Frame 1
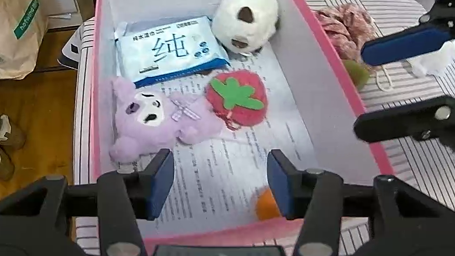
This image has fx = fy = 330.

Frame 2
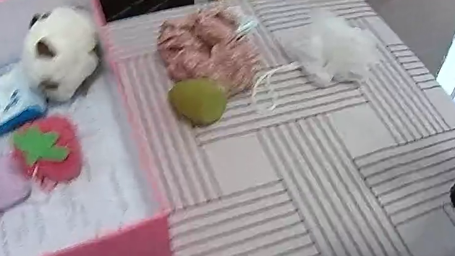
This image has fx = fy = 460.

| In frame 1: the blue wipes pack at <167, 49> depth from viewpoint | 37.8 centimetres |
